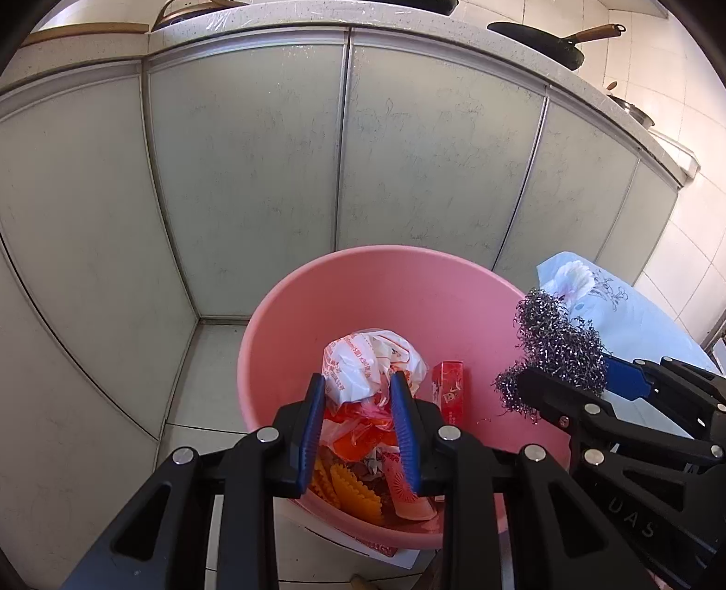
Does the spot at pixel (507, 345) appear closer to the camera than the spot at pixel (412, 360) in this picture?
No.
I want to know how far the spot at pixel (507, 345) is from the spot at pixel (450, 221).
16.4 in.
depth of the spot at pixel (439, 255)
9.6 in.
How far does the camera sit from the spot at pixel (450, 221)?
23.0 in.
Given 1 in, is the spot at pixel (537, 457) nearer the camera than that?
No.
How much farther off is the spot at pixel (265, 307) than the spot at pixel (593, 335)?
2.5 in.
